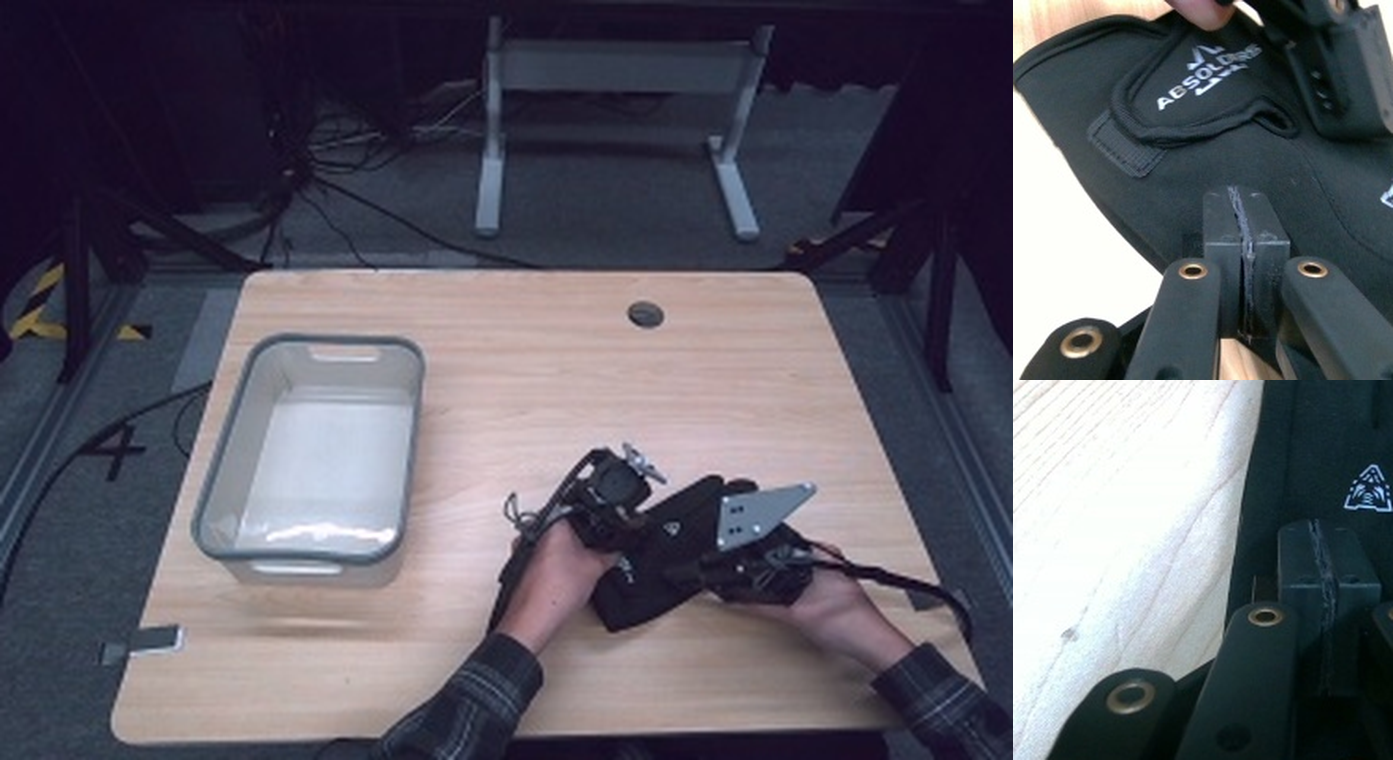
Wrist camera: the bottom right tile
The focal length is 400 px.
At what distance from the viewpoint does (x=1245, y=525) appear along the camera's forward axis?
0.108 m

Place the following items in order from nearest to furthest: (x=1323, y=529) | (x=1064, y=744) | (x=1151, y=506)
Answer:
(x=1064, y=744) → (x=1323, y=529) → (x=1151, y=506)

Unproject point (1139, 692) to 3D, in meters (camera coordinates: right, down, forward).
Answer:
(-0.009, 0.019, 0.066)

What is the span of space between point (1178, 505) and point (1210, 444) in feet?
0.080

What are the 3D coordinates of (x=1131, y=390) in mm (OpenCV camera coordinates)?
(-23, -60, 139)

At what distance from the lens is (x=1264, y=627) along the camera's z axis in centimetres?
7.2

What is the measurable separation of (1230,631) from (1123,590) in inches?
2.04

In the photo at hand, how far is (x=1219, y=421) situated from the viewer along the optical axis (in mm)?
135

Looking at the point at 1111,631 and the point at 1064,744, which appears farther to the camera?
the point at 1111,631

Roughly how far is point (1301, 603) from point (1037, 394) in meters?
0.111

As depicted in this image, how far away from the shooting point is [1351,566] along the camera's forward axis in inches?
3.25

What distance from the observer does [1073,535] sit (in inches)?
4.82

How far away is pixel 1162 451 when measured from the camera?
0.430 ft

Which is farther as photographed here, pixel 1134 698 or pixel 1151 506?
pixel 1151 506

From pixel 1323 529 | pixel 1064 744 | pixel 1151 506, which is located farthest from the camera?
pixel 1151 506

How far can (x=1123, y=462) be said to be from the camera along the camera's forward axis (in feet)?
0.426

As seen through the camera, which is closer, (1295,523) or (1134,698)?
(1134,698)

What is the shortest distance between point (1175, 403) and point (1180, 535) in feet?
0.158

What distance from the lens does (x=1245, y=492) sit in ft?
0.368

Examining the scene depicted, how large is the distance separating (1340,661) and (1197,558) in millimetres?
54

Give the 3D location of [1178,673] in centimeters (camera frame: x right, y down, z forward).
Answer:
(-0.6, 2.7, 11.0)

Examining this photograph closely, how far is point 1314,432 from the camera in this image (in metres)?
0.112

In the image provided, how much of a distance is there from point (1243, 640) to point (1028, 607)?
0.228 feet
